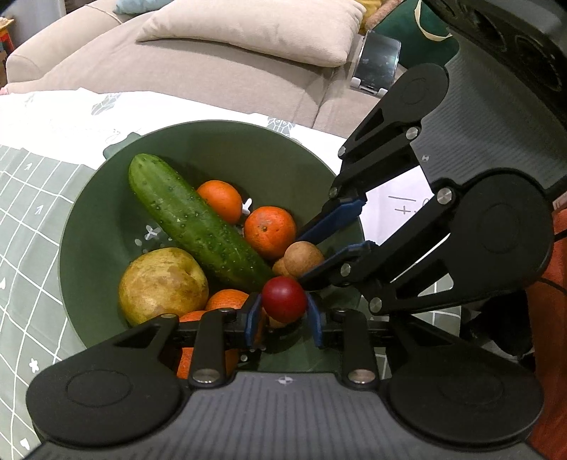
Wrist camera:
- Give the depth of pixel (495,119) relative to the camera.
1. 156 mm 2. 104 mm 3. 69 mm
- 3.
- In this image, is pixel (231,33) over 220 mm away from the camera?
1. No 2. Yes
- 2.
- distance camera pixel (431,123)
1. 64 mm 2. 100 mm
- 2.
- Depth reading at pixel (442,56)?
1. 837 mm 2. 3798 mm 3. 1783 mm 4. 393 mm
- 4.
